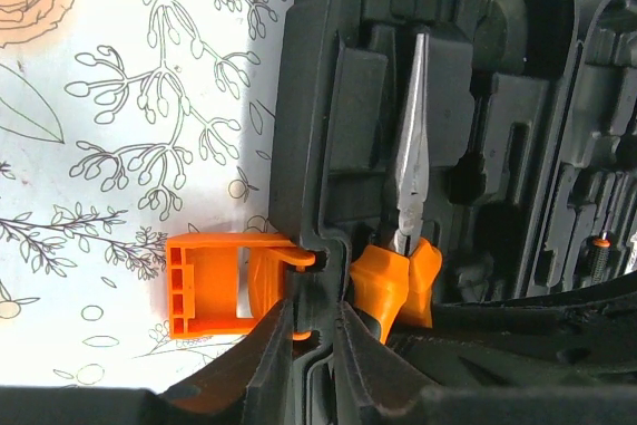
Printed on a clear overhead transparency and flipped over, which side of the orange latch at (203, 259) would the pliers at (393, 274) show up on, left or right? left
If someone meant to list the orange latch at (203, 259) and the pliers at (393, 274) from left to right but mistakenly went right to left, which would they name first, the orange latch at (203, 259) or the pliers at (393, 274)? the pliers
